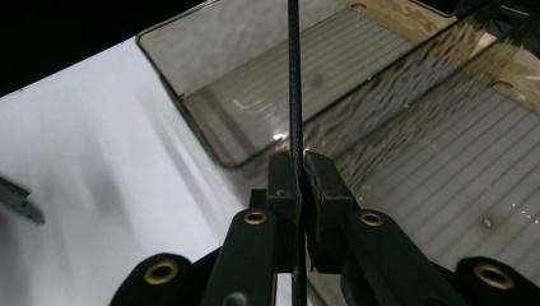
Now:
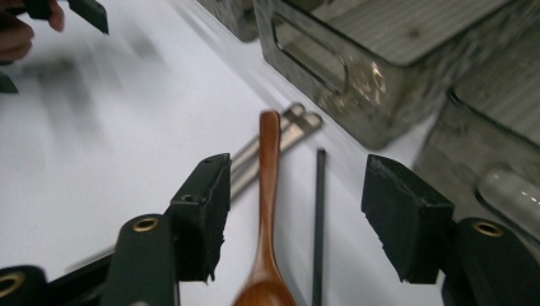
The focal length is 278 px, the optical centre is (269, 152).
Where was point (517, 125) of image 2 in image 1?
out of view
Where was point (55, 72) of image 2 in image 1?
out of view
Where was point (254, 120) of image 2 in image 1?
out of view
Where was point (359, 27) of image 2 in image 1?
[407, 197]
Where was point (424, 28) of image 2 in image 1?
[501, 211]
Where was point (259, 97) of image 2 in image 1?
out of view
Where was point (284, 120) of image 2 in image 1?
out of view
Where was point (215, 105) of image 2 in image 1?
out of view
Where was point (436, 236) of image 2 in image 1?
on the gripper
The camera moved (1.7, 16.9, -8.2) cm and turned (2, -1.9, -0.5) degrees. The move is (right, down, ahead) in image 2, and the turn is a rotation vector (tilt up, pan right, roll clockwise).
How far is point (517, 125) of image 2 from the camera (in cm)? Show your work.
In image 1: out of view, so can't triangulate
Depth by eye ≈ 19.3 cm
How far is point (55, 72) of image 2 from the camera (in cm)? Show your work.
In image 1: out of view, so can't triangulate
Depth by eye ≈ 32.0 cm
